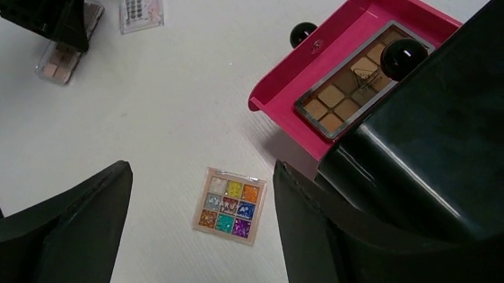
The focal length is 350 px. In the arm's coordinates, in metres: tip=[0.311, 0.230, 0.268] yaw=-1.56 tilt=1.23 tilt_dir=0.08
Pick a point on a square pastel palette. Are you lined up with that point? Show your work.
Square pastel palette: pixel (230, 206)
Spot straight below the gripper: (257, 221)
Error right in the image ≈ -0.029 m
Error up in the image ≈ 0.016 m
Image right, in the arm's axes = (cos(yaw), sin(yaw)) = (cos(-1.56), sin(-1.56)) = (0.011, -1.000)
Image up, in the arm's axes = (-sin(yaw), cos(yaw)) = (1.000, 0.011)
Move = error right × image right + error up × image up = -0.029 × (0.011, -1.000) + 0.016 × (1.000, 0.011) = (0.016, 0.029) m
Target = tip + move = (0.311, 0.230) + (0.016, 0.029) = (0.327, 0.259) m
Distance to move = √(0.016² + 0.029²) = 0.033 m
Lined up (within 0.02 m)? 0.033 ≥ 0.02, so no
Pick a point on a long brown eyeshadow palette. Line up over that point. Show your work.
Long brown eyeshadow palette: pixel (339, 98)
Spot straight below the gripper: (257, 221)
Error right in the image ≈ 0.086 m
Error up in the image ≈ 0.102 m
Image right, in the arm's axes = (cos(yaw), sin(yaw)) = (cos(-1.56), sin(-1.56)) = (0.011, -1.000)
Image up, in the arm's axes = (-sin(yaw), cos(yaw)) = (1.000, 0.011)
Move = error right × image right + error up × image up = 0.086 × (0.011, -1.000) + 0.102 × (1.000, 0.011) = (0.103, -0.085) m
Target = tip + move = (0.311, 0.230) + (0.103, -0.085) = (0.414, 0.145) m
Distance to move = √(0.103² + (-0.085)²) = 0.134 m
Lined up before the move (within 0.02 m)? 0.134 ≥ 0.02, so no
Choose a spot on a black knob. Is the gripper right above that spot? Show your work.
Black knob: pixel (403, 54)
Spot straight below the gripper: (257, 221)
Error right in the image ≈ 0.118 m
Error up in the image ≈ 0.097 m
Image right, in the arm's axes = (cos(yaw), sin(yaw)) = (cos(-1.56), sin(-1.56)) = (0.011, -1.000)
Image up, in the arm's axes = (-sin(yaw), cos(yaw)) = (1.000, 0.011)
Move = error right × image right + error up × image up = 0.118 × (0.011, -1.000) + 0.097 × (1.000, 0.011) = (0.098, -0.117) m
Target = tip + move = (0.311, 0.230) + (0.098, -0.117) = (0.409, 0.113) m
Distance to move = √(0.098² + (-0.117)²) = 0.153 m
Lined up (within 0.02 m)? 0.153 ≥ 0.02, so no
